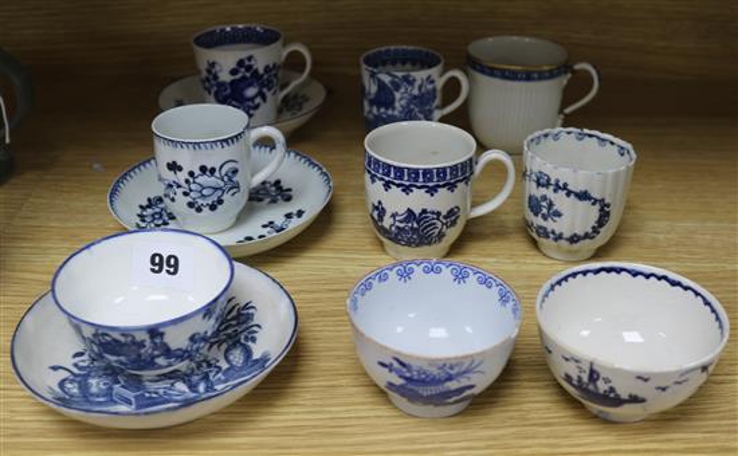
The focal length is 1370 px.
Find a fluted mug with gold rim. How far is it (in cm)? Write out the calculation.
Pixel: (519, 89)
Edge pixels: (470, 114), (584, 62)
Size in the image = sqrt((584 - 470)^2 + (114 - 62)^2) = 125 px
Actual size: about 7.1 cm
Depth = focal length * actual size / size in the image = 1370 * 7.1 / 125 = 77.8 cm
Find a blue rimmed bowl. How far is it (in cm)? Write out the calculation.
Pixel: (629, 337)
Edge pixels: (538, 322), (721, 350)
Size in the image = sqrt((721 - 538)^2 + (350 - 322)^2) = 185 px
Actual size: about 8.4 cm
Depth = focal length * actual size / size in the image = 1370 * 8.4 / 185 = 62.2 cm
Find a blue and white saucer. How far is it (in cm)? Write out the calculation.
Pixel: (169, 392)
Edge pixels: (22, 384), (295, 335)
Size in the image = sqrt((295 - 22)^2 + (384 - 335)^2) = 277 px
Actual size: about 12.1 cm
Depth = focal length * actual size / size in the image = 1370 * 12.1 / 277 = 59.8 cm
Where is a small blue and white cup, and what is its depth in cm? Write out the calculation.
Pixel: (145, 297)
Edge pixels: (58, 306), (228, 289)
Size in the image = sqrt((228 - 58)^2 + (306 - 289)^2) = 171 px
Actual size: about 7.8 cm
Depth = focal length * actual size / size in the image = 1370 * 7.8 / 171 = 62.5 cm
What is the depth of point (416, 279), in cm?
63.5
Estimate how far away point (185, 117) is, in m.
0.711
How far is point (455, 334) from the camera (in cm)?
63.2
